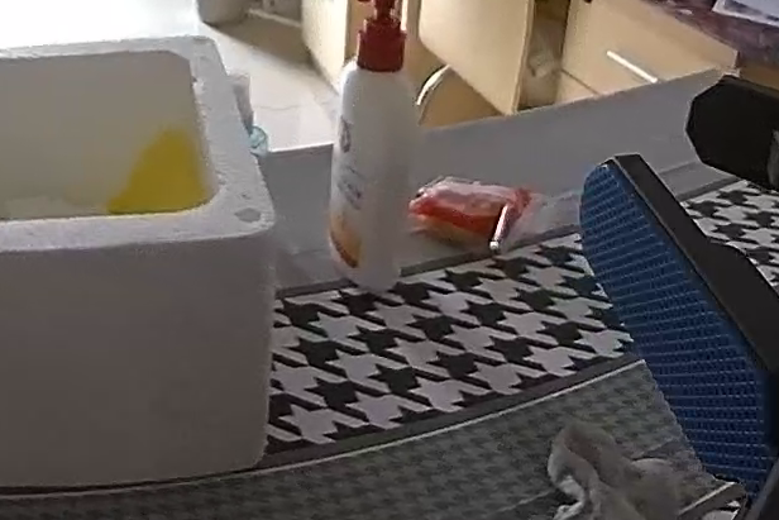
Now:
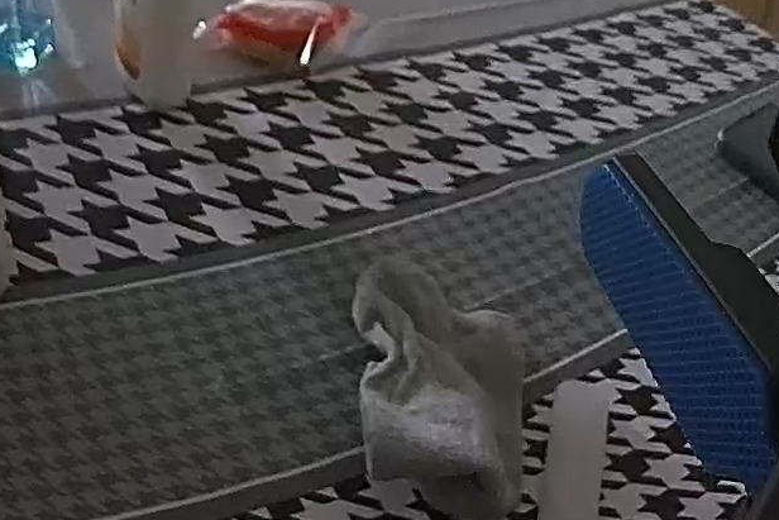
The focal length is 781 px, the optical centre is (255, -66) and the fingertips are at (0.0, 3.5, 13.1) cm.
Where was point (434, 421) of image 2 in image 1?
out of view
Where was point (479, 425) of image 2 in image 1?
out of view
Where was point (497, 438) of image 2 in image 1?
out of view
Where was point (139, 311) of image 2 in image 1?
[374, 472]
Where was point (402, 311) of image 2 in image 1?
[589, 465]
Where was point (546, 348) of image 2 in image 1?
[696, 485]
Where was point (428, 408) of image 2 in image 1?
out of view
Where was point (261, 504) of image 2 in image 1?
out of view
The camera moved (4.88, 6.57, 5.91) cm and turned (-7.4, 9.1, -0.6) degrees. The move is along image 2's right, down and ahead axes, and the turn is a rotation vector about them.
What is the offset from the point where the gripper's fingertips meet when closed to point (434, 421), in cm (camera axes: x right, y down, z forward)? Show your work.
Match in image 1: out of view, so can't triangulate
Estimated depth: about 21.1 cm
Right of the camera: about 5.8 cm
Down from the camera: about 15.7 cm
From the fingertips = (right, down, depth) - fingertips = (5.8, 15.7, 21.1) - (0.0, 3.5, 13.1) = (5.8, 12.2, 8.0) cm
Is that point where the fingertips would close? no
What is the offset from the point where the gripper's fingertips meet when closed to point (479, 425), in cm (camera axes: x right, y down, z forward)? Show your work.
Match in image 1: out of view, so can't triangulate
Estimated depth: about 20.8 cm
Right of the camera: about 7.2 cm
Down from the camera: about 15.8 cm
From the fingertips = (right, down, depth) - fingertips = (7.2, 15.8, 20.8) - (0.0, 3.5, 13.1) = (7.2, 12.3, 7.7) cm
Is that point where the fingertips would close? no
